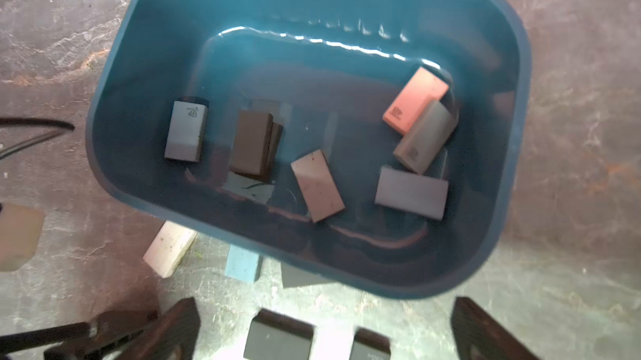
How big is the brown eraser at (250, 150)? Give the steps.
True span ≈ 4.6 cm
Edge pixels: (247, 176), (255, 111)
Span in pixels = sqrt((255 - 247)^2 + (176 - 111)^2) = 65 px
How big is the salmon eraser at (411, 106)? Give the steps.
True span ≈ 4.7 cm
Edge pixels: (394, 129), (435, 76)
Span in pixels = sqrt((435 - 394)^2 + (129 - 76)^2) = 67 px
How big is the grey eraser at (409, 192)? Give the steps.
True span ≈ 4.5 cm
Edge pixels: (377, 185), (445, 201)
Span in pixels = sqrt((445 - 377)^2 + (201 - 185)^2) = 70 px
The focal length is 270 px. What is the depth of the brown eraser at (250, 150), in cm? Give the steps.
Distance = focal length * true span / span in pixels = 270 * 4.6 / 65 = 19.1 cm
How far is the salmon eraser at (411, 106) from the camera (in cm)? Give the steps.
Distance = focal length * true span / span in pixels = 270 * 4.7 / 67 = 18.9 cm
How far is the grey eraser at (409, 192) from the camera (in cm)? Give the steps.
Distance = focal length * true span / span in pixels = 270 * 4.5 / 70 = 17.4 cm
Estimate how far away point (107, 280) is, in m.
0.221
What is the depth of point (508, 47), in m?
0.141
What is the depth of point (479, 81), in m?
0.173
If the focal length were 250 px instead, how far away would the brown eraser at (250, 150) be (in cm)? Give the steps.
Distance = focal length * true span / span in pixels = 250 * 4.6 / 65 = 17.7 cm
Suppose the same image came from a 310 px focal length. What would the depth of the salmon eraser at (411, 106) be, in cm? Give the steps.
Distance = focal length * true span / span in pixels = 310 * 4.7 / 67 = 21.7 cm
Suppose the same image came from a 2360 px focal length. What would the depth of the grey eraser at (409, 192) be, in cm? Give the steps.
Distance = focal length * true span / span in pixels = 2360 * 4.5 / 70 = 151.7 cm
